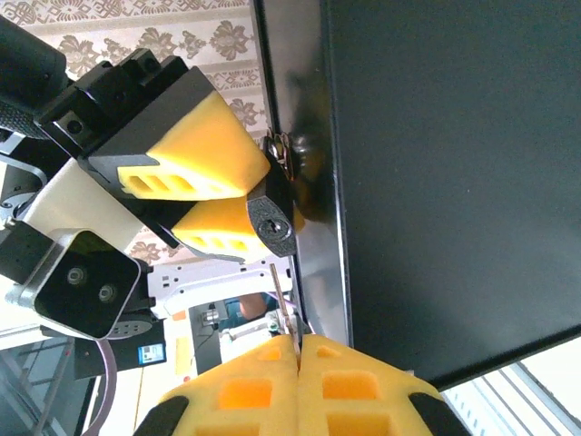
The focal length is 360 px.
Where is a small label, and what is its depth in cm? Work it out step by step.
Pixel: (152, 353)
Endpoints: (138, 356), (164, 351)
Apparent size = √((164 - 138)² + (356 - 351)²) = 26 px
True size ≈ 7.1 cm
Depth = focal length × true size / apparent size = 360 × 7.1 / 26 = 98.3 cm
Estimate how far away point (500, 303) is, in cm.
14.7
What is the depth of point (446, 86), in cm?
9.9
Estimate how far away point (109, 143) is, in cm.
13.6
